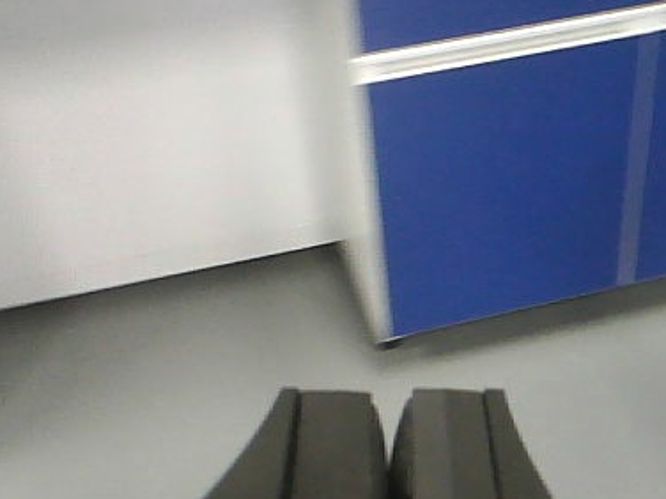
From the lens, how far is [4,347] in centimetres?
156.1

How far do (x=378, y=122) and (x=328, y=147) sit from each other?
290 mm

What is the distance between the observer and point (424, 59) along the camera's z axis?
3.191 ft

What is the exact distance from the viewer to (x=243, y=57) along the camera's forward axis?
1321 millimetres

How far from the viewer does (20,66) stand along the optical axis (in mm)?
1242

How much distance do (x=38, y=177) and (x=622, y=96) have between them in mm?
850

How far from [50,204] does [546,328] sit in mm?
793

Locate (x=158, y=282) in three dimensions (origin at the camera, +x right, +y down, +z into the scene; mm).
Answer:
(-302, 56, 1556)

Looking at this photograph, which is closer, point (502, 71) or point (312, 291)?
point (502, 71)

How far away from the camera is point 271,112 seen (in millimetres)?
1404

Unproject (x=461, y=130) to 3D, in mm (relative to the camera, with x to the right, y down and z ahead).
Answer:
(152, -142, 1028)

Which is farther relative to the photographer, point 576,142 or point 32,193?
point 32,193

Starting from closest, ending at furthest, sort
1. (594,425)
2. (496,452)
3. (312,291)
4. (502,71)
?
(496,452) < (502,71) < (594,425) < (312,291)

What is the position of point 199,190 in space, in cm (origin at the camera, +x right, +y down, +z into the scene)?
(-22.3, -10.0, 148.4)

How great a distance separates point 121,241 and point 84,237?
58 mm

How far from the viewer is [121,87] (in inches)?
50.53

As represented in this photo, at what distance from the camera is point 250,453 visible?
0.10 metres

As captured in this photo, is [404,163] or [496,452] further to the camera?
[404,163]

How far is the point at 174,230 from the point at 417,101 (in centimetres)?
62.0

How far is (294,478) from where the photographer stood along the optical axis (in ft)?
0.33

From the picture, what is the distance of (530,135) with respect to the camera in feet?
3.45

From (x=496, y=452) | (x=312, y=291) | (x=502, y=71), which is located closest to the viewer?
(x=496, y=452)
